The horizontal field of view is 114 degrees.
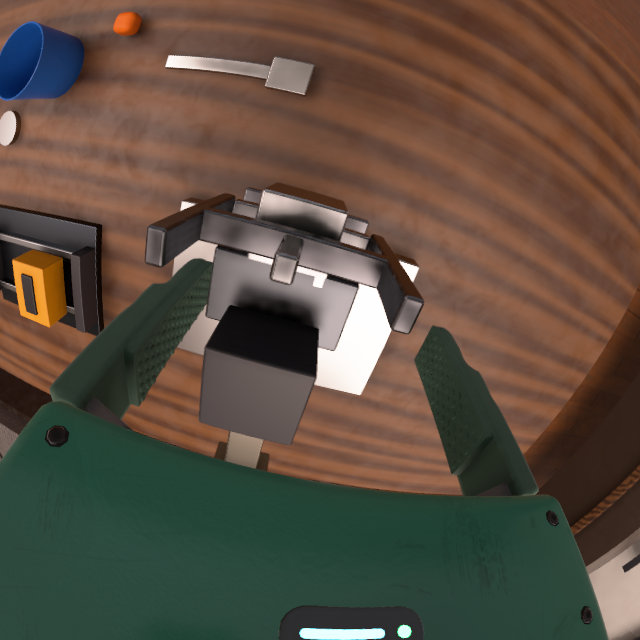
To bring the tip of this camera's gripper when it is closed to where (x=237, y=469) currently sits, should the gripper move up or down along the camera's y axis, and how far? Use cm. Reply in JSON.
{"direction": "down", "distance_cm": 2.5}

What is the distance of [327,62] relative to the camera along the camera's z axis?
0.268 metres

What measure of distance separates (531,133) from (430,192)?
162mm

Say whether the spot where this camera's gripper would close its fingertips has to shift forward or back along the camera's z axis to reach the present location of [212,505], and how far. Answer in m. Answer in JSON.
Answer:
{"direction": "back", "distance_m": 0.109}

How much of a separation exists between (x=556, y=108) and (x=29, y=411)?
2.378 metres

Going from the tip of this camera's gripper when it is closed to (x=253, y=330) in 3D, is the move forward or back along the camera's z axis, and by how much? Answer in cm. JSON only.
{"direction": "forward", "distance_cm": 3.4}

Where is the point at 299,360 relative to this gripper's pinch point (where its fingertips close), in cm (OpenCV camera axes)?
(-1.1, 2.4, 2.3)

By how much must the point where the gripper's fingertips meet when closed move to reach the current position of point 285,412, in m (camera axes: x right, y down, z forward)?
(-0.020, 0.054, 0.028)

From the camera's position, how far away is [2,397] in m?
1.240

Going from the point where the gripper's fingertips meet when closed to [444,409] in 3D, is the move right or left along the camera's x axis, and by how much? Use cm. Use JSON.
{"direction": "right", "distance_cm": 4.8}

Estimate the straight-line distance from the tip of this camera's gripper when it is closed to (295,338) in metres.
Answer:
0.045

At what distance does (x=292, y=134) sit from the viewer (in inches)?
12.16

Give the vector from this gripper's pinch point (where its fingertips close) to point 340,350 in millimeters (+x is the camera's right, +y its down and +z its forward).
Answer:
(26, 41, 260)

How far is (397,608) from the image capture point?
0.097 ft

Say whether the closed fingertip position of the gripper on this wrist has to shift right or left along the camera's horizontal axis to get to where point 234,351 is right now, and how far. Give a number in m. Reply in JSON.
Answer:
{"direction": "left", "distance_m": 0.044}

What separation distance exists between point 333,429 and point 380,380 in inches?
4.98

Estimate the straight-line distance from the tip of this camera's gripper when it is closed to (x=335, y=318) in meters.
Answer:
0.055

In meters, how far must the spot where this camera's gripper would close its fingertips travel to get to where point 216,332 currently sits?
0.061

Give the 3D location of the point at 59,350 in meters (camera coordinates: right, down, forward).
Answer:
(-0.485, 0.057, 0.460)

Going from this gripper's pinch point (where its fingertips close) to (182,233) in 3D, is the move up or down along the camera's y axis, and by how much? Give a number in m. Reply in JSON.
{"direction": "up", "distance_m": 0.037}
